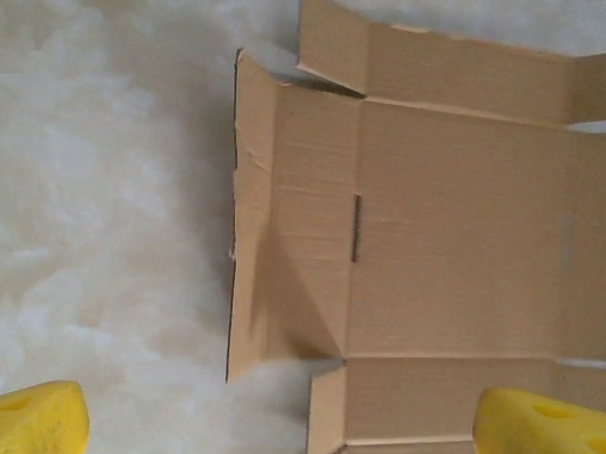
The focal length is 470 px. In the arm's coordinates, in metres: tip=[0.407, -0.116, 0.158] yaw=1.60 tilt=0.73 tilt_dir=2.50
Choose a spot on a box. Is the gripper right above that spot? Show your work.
Box: pixel (465, 234)
Going straight down, the gripper lands at: (129, 335)
Error right in the image ≈ 0.198 m
Error up in the image ≈ 0.055 m
Image right, in the arm's axes = (cos(yaw), sin(yaw)) = (cos(1.60), sin(1.60)) = (-0.029, 1.000)
Image up, in the arm's axes = (-sin(yaw), cos(yaw)) = (-1.000, -0.029)
Move = error right × image right + error up × image up = 0.198 × (-0.029, 1.000) + 0.055 × (-1.000, -0.029) = (-0.061, 0.196) m
Goal = tip + move = (0.407, -0.116) + (-0.061, 0.196) = (0.346, 0.080) m
Length of the move = √((-0.061)² + 0.196²) = 0.205 m
Lined up (within 0.02 m)? 0.205 ≥ 0.02, so no
